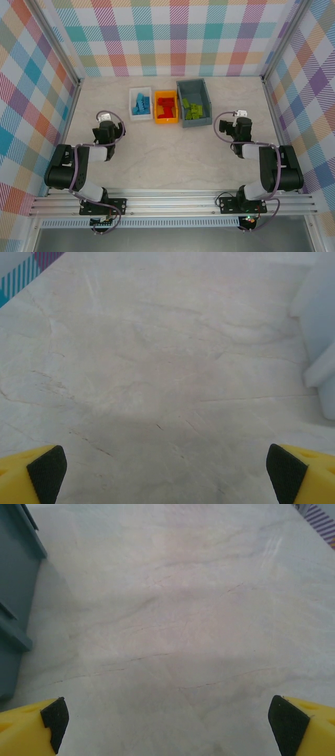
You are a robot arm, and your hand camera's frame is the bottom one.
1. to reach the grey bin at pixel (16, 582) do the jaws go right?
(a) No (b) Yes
(a) No
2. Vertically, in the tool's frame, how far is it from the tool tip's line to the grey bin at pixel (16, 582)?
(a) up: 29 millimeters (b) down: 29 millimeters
(a) up: 29 millimeters
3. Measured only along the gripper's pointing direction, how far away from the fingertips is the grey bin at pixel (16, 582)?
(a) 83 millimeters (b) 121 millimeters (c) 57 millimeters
(b) 121 millimeters
